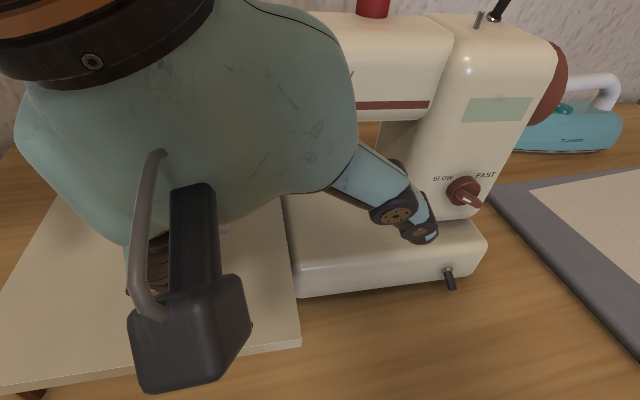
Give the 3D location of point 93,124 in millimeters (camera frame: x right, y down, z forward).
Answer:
(-53, -18, 77)

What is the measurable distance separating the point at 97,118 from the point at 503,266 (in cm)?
47.5

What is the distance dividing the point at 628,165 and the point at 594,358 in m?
0.500

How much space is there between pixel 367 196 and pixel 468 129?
0.176 m

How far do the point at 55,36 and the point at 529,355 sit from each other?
43.8 centimetres

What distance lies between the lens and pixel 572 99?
0.842m

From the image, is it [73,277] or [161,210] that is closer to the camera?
[161,210]

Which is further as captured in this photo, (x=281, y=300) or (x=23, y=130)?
(x=281, y=300)

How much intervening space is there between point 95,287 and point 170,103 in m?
0.287

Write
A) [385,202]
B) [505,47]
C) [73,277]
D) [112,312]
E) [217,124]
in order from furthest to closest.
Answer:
[73,277]
[112,312]
[505,47]
[385,202]
[217,124]

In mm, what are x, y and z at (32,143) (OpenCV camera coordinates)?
(-83, -16, 94)

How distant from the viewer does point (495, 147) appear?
303 mm

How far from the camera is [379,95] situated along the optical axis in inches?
10.25

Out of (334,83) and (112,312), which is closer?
(334,83)

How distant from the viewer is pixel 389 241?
35.5 cm

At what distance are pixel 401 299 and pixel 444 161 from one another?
17.4cm

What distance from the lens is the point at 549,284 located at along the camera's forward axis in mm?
415

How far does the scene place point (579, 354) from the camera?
1.146ft

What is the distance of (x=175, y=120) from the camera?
3.09 inches

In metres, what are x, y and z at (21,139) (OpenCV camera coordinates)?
(-0.087, -0.018, 0.095)

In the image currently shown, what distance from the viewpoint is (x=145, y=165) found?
0.244ft

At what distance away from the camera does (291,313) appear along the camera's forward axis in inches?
11.19

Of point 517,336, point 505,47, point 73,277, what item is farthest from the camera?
point 517,336
